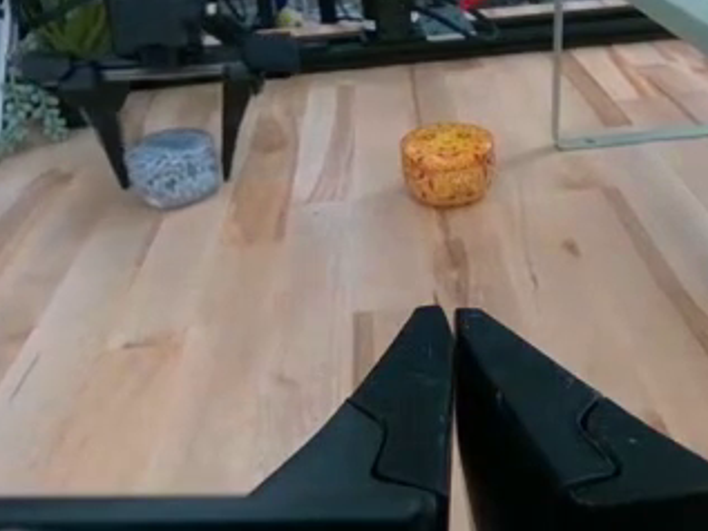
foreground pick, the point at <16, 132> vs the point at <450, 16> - the point at <16, 132>
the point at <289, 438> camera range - 32.0 cm
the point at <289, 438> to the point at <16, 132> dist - 45.8 cm
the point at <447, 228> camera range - 45.0 cm
